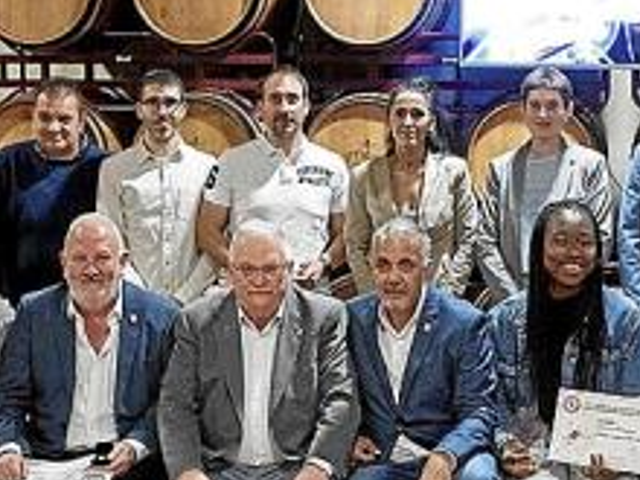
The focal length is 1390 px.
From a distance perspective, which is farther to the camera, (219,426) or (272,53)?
(272,53)

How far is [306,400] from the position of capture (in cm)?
383

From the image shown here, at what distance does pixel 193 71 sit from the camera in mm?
6105

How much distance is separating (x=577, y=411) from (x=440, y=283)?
1.19 metres

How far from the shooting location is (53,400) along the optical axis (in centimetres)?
394

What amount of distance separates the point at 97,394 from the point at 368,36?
2.27 m

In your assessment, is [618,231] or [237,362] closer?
[237,362]

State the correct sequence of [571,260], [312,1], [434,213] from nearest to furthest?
[571,260] → [434,213] → [312,1]

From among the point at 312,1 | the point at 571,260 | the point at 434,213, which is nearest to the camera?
the point at 571,260

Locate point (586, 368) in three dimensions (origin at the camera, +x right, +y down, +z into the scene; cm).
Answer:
(72, 35, 373)

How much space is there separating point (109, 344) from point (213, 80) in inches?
93.7

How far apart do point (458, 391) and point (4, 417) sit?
3.96 feet

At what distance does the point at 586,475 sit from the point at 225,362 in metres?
1.01

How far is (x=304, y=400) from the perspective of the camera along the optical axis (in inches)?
151

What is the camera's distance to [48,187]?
4.82 metres

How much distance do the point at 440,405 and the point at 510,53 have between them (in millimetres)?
2331

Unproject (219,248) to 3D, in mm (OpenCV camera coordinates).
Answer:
(-335, 28, 4944)

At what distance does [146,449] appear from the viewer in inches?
153

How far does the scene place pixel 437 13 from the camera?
5717 millimetres

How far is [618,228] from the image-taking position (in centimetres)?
481

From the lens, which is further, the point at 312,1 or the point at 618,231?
the point at 312,1

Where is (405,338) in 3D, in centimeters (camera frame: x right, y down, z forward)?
(24, 27, 385)

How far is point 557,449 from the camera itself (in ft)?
11.9
